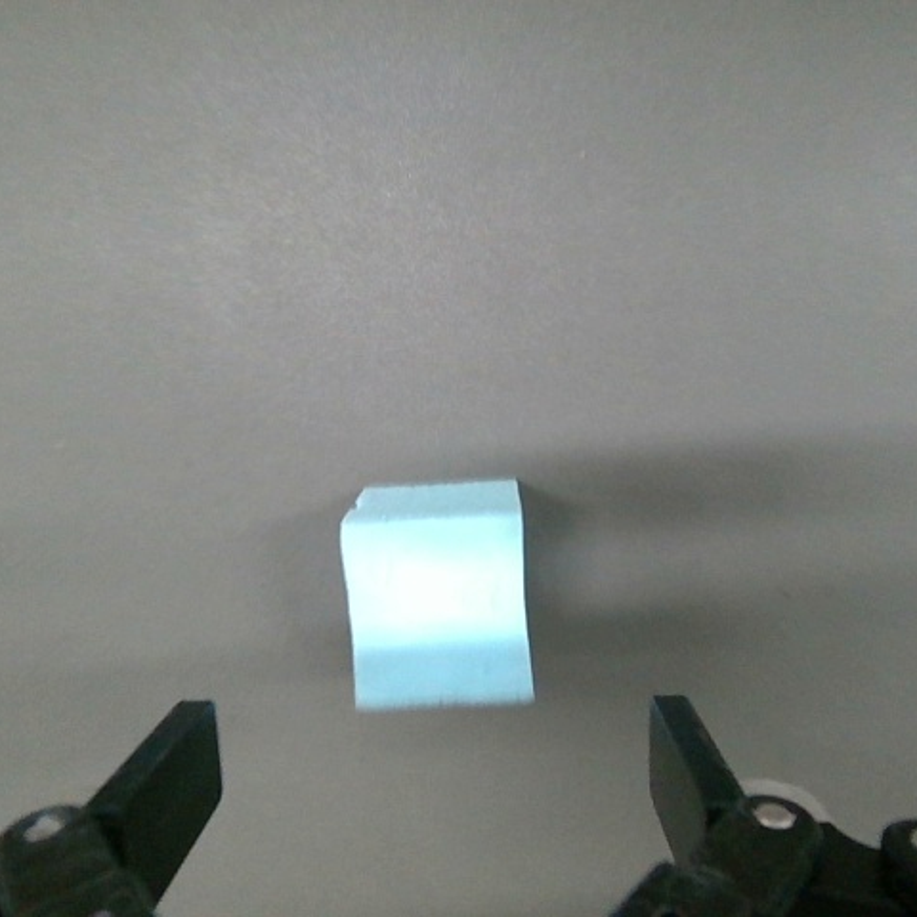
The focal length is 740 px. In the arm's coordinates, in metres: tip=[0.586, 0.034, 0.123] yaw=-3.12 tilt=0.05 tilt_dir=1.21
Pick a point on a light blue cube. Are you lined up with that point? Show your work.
Light blue cube: pixel (432, 553)
Where the gripper would land: (454, 636)
Offset right in the image ≈ -0.006 m
Offset up in the image ≈ 0.027 m
Image right, in the arm's axes = (cos(yaw), sin(yaw)) = (cos(-3.12), sin(-3.12)) = (-1.000, -0.022)
Image up, in the arm's axes = (-sin(yaw), cos(yaw)) = (0.022, -1.000)
Move = offset right × image right + offset up × image up = -0.006 × (-1.000, -0.022) + 0.027 × (0.022, -1.000) = (0.007, -0.027) m
Target = tip + move = (0.586, 0.034) + (0.007, -0.027) = (0.593, 0.007) m
Distance to move = √(0.007² + (-0.027)²) = 0.028 m
Lined up (within 0.02 m)? 0.028 ≥ 0.02, so no
